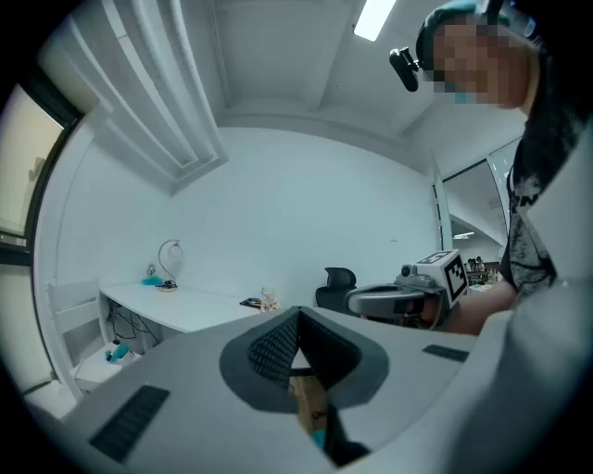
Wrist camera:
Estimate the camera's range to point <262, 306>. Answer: 84.5 cm.
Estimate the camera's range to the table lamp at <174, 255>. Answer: 87.1 cm.
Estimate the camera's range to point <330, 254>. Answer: 118.2 cm.
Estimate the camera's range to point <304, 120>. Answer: 149.4 cm.
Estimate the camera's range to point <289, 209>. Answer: 119.1 cm.
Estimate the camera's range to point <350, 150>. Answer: 141.6 cm.
